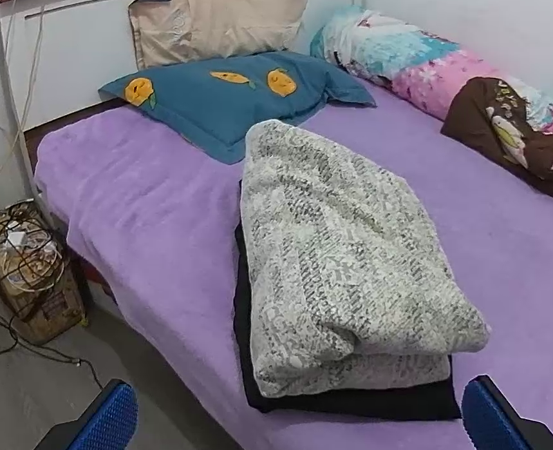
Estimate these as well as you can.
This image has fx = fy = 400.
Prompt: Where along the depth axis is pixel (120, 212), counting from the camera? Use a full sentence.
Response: The distance from the camera to pixel (120, 212) is 26.9 inches.

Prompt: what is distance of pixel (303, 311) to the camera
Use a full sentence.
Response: The distance from the camera to pixel (303, 311) is 13.6 inches.

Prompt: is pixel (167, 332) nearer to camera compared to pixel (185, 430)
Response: yes

